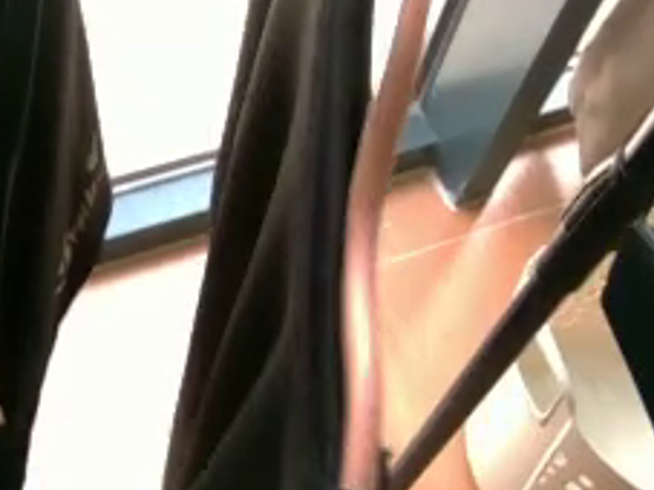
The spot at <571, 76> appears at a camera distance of 156 cm.
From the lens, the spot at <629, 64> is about 142 cm away.
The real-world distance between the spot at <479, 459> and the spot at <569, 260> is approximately 78 cm.
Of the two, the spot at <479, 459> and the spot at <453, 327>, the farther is the spot at <453, 327>.
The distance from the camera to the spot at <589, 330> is 133 cm.
